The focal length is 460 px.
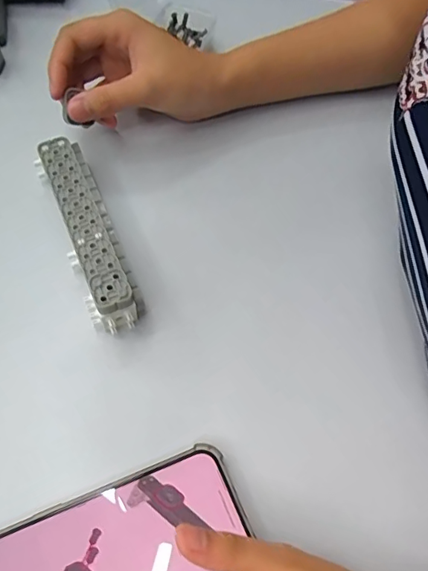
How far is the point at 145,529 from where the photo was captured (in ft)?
0.836

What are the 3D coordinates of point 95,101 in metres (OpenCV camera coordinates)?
(-0.088, -0.131, 0.348)

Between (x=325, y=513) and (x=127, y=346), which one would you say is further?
(x=127, y=346)

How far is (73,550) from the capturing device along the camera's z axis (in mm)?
246

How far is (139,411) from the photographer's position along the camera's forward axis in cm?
30.9

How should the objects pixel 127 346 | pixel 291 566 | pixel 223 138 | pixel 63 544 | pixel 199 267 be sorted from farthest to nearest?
pixel 223 138 > pixel 199 267 > pixel 127 346 > pixel 63 544 > pixel 291 566

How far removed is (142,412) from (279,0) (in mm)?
472

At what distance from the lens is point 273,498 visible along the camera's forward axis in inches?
11.22

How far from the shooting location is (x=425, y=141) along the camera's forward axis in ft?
0.889

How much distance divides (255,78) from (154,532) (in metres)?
0.347

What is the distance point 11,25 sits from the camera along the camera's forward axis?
0.454 meters

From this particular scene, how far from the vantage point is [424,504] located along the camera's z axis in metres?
0.283

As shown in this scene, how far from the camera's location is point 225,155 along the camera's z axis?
402 mm

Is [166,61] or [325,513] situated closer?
[325,513]

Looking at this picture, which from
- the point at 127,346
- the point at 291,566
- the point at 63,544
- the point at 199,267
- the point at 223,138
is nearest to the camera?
the point at 291,566

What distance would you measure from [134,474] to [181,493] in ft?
0.100

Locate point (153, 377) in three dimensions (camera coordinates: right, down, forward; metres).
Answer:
(-0.043, 0.066, 0.317)

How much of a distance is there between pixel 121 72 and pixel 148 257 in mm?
151

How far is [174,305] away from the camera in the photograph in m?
0.336

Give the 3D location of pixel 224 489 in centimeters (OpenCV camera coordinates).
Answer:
(0.6, 12.4, 26.9)

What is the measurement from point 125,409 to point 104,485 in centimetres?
5.6

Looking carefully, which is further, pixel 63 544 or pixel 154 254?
pixel 154 254

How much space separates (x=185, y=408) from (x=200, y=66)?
25.9cm
